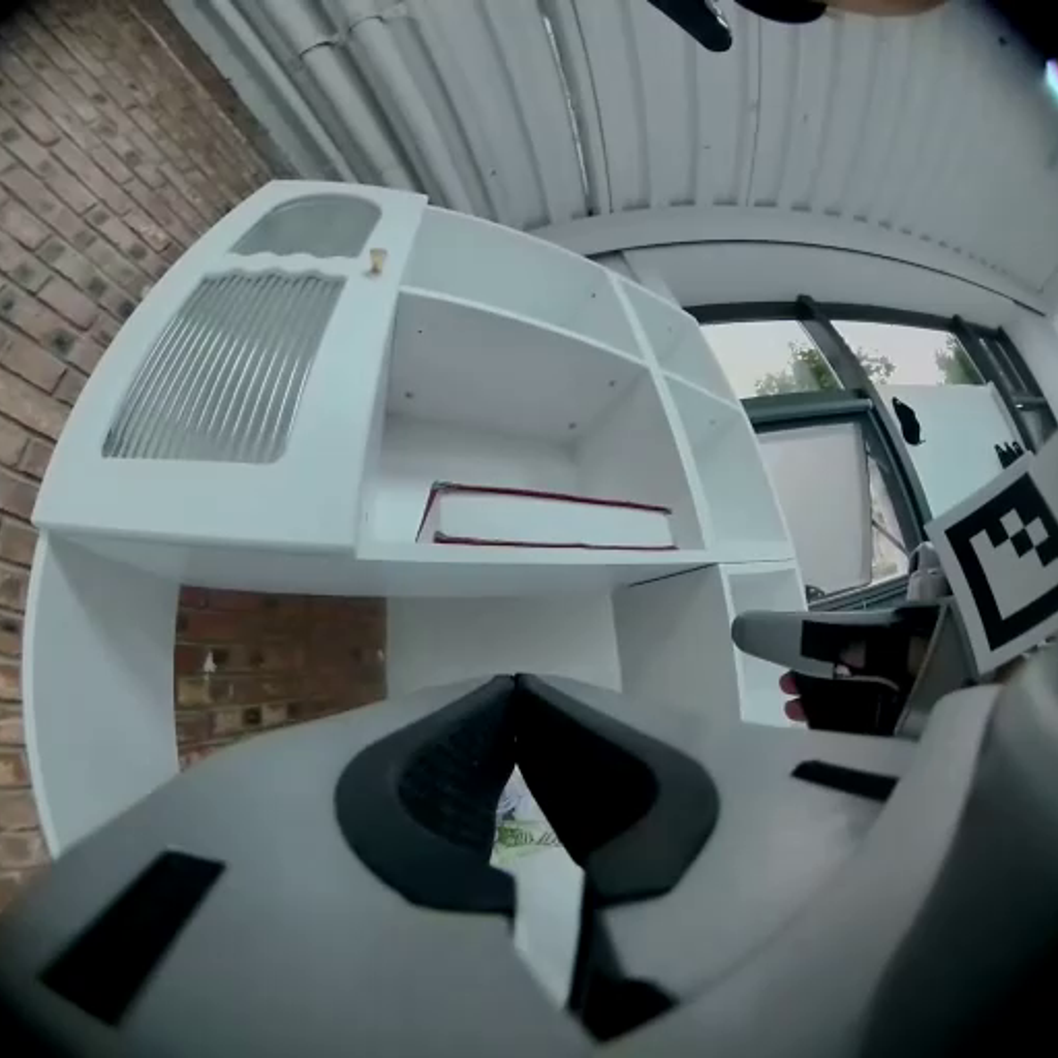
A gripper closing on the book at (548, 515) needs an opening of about 5.2 cm.
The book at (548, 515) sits 28.8 cm from the camera.
